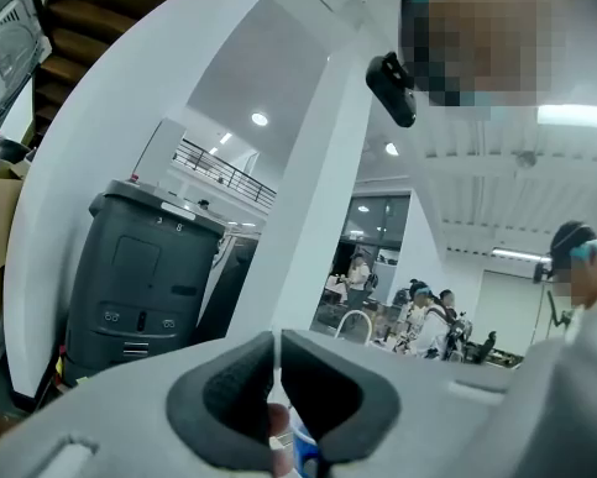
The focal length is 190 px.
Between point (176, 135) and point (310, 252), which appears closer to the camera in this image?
point (310, 252)

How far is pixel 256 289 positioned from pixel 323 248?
0.29 meters

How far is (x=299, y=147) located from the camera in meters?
0.79

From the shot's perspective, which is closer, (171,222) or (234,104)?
(171,222)

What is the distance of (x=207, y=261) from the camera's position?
778 millimetres

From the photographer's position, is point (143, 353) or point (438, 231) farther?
point (438, 231)

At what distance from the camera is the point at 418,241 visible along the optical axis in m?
4.79

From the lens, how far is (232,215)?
4.93 m

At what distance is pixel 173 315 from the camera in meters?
0.66

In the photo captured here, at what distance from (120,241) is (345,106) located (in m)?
1.04

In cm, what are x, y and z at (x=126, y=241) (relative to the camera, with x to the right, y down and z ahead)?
(-60.6, 0.5, 50.5)

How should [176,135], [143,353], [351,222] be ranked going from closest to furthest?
[143,353] < [176,135] < [351,222]

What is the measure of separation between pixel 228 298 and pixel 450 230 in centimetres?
439.2

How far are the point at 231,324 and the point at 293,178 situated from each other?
0.67 metres

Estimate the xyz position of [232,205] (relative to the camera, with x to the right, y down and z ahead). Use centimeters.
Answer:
(-179.4, -93.5, 490.6)

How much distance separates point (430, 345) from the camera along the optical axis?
1.38m

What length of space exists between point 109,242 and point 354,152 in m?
1.02

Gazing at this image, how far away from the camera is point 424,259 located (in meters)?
4.59

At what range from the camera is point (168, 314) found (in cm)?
64.5

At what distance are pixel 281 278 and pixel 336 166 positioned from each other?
469mm

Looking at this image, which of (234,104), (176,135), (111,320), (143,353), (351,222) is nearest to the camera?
(111,320)

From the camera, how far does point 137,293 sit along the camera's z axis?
1.790 feet

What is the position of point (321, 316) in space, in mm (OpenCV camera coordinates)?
(386, 1230, 2829)
